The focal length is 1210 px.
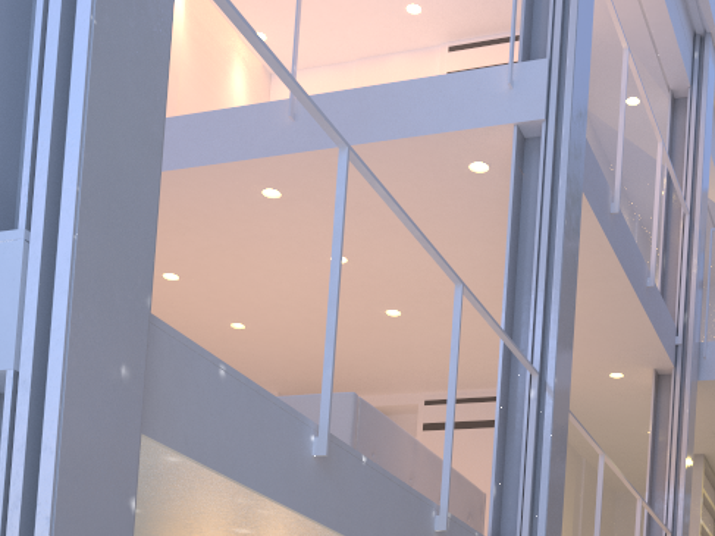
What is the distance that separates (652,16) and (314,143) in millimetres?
1905

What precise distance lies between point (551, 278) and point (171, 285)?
186cm

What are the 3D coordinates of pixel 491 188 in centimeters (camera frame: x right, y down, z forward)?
(40, -22, 389)

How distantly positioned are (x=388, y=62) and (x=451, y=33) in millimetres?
303

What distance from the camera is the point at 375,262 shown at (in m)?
4.43

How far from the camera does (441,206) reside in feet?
13.2

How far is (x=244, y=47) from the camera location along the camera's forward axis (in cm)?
561

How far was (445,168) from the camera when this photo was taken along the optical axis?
3.81 metres

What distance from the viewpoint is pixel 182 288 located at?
15.8ft

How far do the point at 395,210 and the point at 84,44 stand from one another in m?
0.99

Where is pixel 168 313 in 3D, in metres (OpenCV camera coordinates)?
(-0.74, 0.18, 5.05)

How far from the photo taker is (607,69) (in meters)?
5.48

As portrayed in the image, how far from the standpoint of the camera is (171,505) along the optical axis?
81.7 inches

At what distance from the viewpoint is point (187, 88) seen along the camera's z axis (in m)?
5.15

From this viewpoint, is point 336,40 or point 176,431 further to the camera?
point 336,40

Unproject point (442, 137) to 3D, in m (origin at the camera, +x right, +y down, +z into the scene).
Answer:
(0.24, -0.33, 3.67)

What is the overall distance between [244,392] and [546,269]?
5.21ft

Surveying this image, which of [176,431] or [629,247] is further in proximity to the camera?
[629,247]

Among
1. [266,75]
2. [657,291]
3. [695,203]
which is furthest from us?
[266,75]

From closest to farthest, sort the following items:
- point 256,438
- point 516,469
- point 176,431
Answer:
point 176,431, point 256,438, point 516,469

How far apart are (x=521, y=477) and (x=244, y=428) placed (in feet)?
4.57

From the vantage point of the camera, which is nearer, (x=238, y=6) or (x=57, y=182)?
(x=57, y=182)

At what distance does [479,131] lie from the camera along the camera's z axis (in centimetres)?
362
